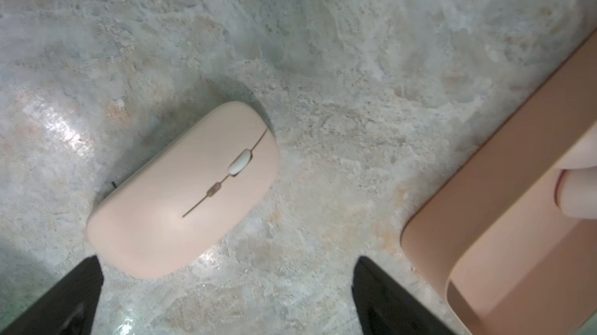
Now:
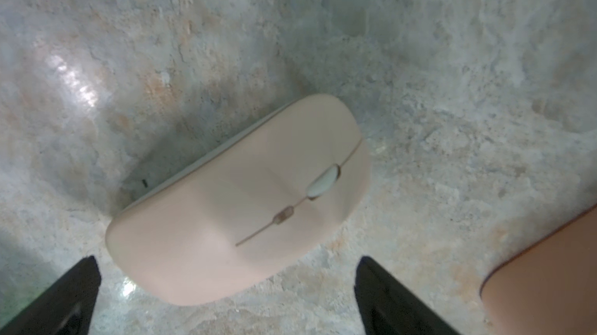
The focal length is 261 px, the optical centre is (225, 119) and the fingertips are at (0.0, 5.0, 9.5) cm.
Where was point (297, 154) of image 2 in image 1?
[218, 145]
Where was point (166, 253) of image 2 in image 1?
[132, 233]
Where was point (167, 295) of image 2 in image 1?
[138, 269]
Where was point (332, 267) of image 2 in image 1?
[274, 237]
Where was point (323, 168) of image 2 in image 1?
[238, 152]
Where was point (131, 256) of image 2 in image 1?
[105, 242]
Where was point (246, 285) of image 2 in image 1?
[199, 254]
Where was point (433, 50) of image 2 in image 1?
[311, 62]
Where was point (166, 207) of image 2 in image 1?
[128, 196]
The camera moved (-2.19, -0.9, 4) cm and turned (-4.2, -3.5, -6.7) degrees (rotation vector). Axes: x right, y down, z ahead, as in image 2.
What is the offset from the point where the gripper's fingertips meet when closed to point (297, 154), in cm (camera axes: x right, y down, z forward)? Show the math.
Match in image 1: (218, 145)
Lens distortion: small
With the camera's turn undone = (218, 145) rotated by (4.2, 3.5, 6.7) degrees = (232, 126)
Parallax in x = 232 − 297 = -65 px
Pixels from centre = 232 − 225 = 7 px
Depth = (focal length × move right − pixels from centre × move ahead) ÷ parallax = (261 × (-2.19) − 7 × 4) ÷ (-65) = (-571.59 − 28) ÷ (-65) = -599.59 ÷ (-65) = 9.2 cm
Right of the camera = (x − centre x) × depth ÷ focal length = (297 − 225) × 9.2 ÷ 261 = 2.5 cm
Down from the camera = (y − centre y) × depth ÷ focal length = (154 − 119) × 9.2 ÷ 261 = 1.2 cm
Offset = (right, down, depth) − fingertips = (2.5, 1.2, 9.2) − (0.0, 5.0, 9.5) = (2.5, -3.8, -0.3) cm
Between the fingers? no
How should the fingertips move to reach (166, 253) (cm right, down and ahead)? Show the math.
Match in image 1: (132, 233)
Lens distortion: small
With the camera's turn undone = (132, 233) rotated by (4.2, 3.5, 6.7) degrees = (141, 199)
Parallax in y = 199 − 253 = -54 px
Pixels from centre = 199 − 119 = 80 px
Depth = (focal length × move down − pixels from centre × move ahead) ÷ parallax = (261 × (-0.9) − 80 × 4) ÷ (-54) = (-234.9 − 320) ÷ (-54) = -554.9 ÷ (-54) = 10.3 cm
Right of the camera ≈ -2.4 cm
Down from the camera ≈ 5.0 cm
Offset = (right, down, depth) − fingertips = (-2.4, 5.0, 10.3) − (0.0, 5.0, 9.5) = (-2.4, 0.0, 0.8) cm
Between the fingers? maybe
